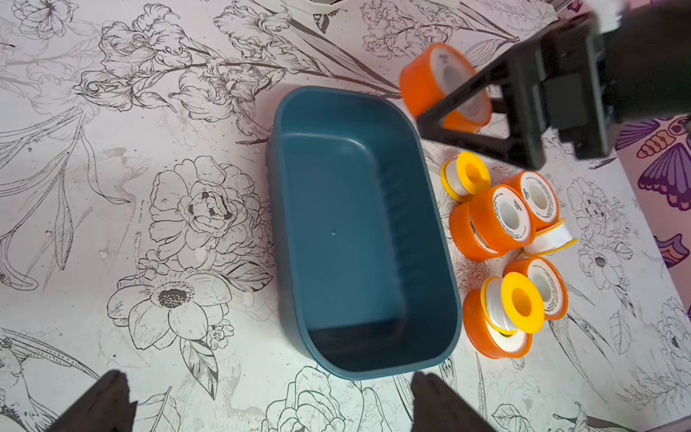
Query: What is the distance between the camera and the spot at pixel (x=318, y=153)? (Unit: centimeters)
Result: 39.1
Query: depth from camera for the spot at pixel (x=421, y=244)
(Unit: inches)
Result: 15.0
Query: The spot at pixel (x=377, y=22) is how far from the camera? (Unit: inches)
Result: 20.4
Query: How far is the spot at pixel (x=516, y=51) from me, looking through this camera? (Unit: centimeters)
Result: 20.7
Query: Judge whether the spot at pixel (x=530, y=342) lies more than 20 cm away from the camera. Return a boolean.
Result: True
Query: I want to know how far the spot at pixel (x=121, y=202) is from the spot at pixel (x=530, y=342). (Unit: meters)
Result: 0.446
